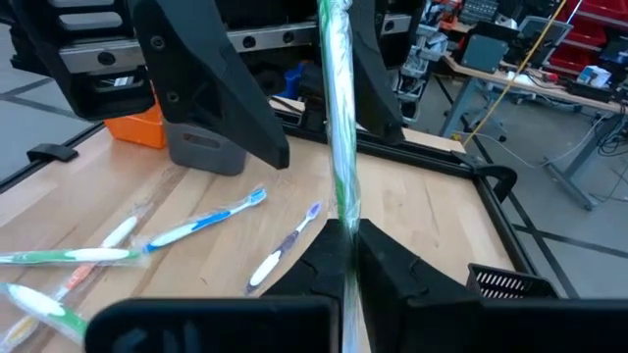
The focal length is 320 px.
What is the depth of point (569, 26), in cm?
261.6
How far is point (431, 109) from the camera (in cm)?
343.1
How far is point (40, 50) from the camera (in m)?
0.12
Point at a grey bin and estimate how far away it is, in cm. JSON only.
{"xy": [203, 151], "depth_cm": 49.6}
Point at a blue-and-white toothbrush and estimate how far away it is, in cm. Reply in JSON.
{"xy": [175, 234], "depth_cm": 39.8}
